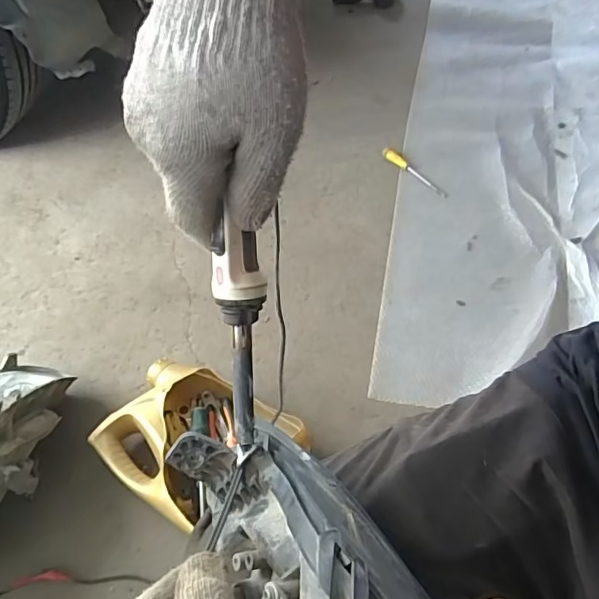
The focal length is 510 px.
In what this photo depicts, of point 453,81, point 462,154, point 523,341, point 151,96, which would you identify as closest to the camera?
point 151,96

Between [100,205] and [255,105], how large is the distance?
42.97 inches

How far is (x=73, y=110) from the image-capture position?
1.366 meters

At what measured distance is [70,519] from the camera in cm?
75.2

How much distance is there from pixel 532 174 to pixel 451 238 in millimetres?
288

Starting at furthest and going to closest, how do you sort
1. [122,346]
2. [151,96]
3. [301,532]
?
1. [122,346]
2. [301,532]
3. [151,96]

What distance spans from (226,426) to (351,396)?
0.212 meters

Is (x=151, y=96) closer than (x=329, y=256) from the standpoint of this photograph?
Yes

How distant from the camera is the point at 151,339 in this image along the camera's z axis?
963 millimetres

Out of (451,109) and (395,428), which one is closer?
(395,428)

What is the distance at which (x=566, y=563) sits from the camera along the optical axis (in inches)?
14.16

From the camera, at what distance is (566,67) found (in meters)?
1.423

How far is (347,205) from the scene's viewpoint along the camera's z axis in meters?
1.142

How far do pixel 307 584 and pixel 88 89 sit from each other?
1.392 meters

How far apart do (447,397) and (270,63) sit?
708mm

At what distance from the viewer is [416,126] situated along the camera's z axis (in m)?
1.304

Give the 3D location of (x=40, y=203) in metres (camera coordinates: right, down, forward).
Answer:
(-0.616, -0.227, 1.241)

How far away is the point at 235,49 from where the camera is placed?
210mm

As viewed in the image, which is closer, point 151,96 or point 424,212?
point 151,96

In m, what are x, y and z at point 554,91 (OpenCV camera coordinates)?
(0.673, -0.546, 1.343)

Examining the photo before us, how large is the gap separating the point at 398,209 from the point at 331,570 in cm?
95.2

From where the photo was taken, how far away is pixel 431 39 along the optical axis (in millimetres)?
1504

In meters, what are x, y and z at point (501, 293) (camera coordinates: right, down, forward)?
(0.383, -0.012, 0.959)
